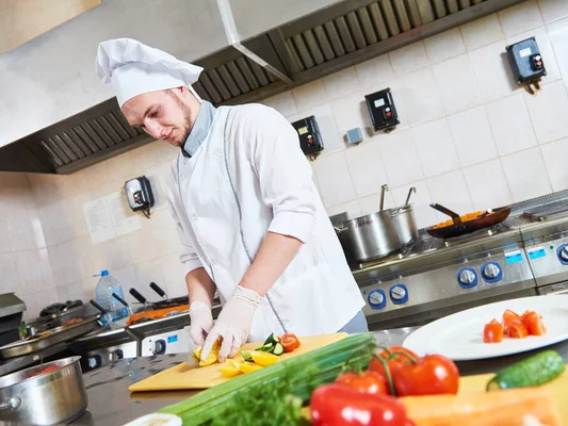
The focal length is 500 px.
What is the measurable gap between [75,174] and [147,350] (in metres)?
1.60

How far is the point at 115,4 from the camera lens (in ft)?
7.98

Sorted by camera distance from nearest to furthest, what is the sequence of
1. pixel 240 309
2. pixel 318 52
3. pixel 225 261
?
pixel 240 309 < pixel 225 261 < pixel 318 52

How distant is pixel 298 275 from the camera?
1.46m

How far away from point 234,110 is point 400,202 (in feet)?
4.53

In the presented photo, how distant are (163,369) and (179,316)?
1091 millimetres

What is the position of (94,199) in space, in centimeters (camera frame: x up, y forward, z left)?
(9, 340, 129)

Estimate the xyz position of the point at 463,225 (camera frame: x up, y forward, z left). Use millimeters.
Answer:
(-50, 2023, -727)

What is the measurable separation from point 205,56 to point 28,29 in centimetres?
191

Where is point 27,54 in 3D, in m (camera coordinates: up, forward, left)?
(0.85, 2.69, 1.38)

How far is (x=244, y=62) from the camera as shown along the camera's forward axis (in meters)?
2.66

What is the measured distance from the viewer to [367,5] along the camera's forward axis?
2376 millimetres

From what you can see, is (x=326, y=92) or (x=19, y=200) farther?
(x=19, y=200)

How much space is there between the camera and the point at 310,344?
41.7 inches

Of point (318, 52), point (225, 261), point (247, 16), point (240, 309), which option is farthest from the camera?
point (318, 52)

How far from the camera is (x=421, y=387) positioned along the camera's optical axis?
0.56 metres

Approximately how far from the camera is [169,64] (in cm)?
145

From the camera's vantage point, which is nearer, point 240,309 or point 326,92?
point 240,309

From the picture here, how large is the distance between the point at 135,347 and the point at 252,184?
1.47m

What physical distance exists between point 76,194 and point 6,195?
494 millimetres

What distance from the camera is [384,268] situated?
79.5 inches

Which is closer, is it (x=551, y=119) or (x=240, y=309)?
(x=240, y=309)

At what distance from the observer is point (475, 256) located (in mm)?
1913
